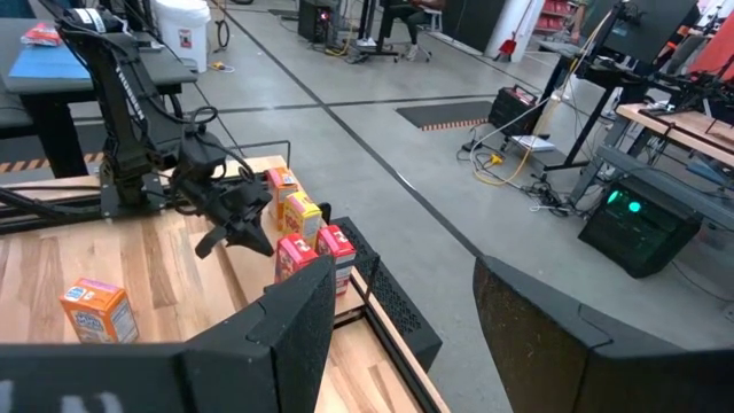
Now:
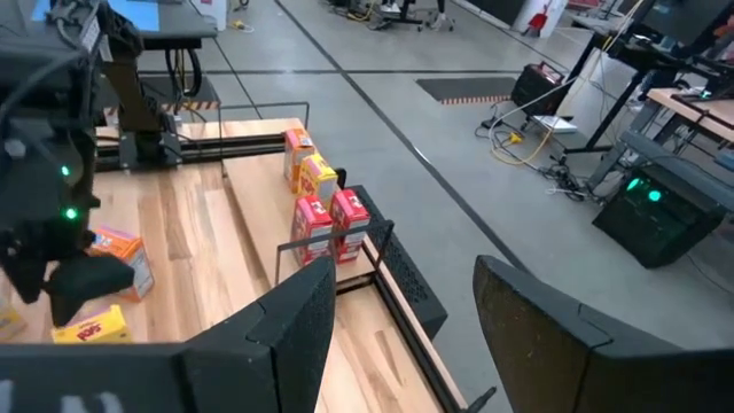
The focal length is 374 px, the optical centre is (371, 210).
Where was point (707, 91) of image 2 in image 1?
[670, 104]
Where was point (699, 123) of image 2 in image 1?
[667, 135]
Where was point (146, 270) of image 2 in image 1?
[130, 321]
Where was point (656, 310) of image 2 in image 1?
[649, 320]
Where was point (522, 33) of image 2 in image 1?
[494, 59]
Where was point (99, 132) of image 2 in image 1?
[79, 182]
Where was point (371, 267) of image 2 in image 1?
[360, 301]
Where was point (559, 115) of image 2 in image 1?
[535, 134]
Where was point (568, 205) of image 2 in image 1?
[552, 221]
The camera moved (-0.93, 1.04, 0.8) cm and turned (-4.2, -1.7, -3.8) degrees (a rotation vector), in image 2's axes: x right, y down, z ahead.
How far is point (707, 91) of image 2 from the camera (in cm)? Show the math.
Match in image 1: (670, 104)
Lens distortion: small
Corrected for the turn = (670, 104) rotated by (4.2, 1.7, 3.8) degrees = (703, 92)
Disparity in x = 703 - 707 = -4 px, too small to triangulate
Estimated depth ~ 246.3 cm
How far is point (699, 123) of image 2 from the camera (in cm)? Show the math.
Match in image 1: (667, 135)
Lens distortion: small
Corrected for the turn = (667, 135) rotated by (4.2, 1.7, 3.8) degrees = (696, 125)
Disparity in x = 696 - 699 = -3 px, too small to triangulate
Estimated depth ~ 215.6 cm
